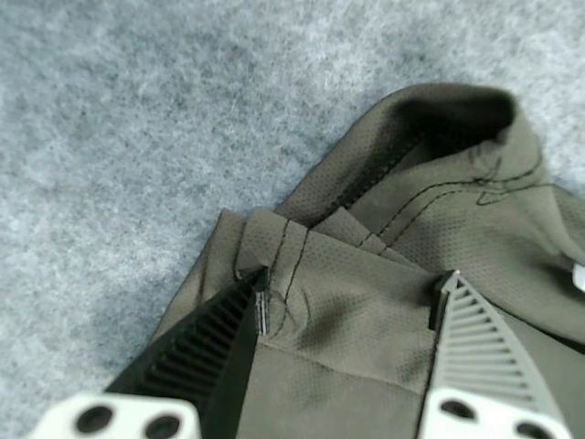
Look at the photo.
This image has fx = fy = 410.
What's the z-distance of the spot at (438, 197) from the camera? It's about 125 mm away.
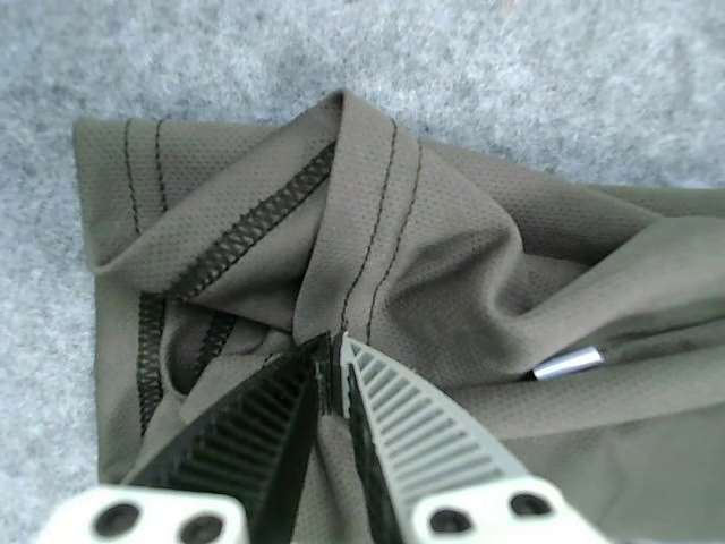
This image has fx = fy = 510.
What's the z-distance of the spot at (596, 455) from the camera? It's about 142 mm away.
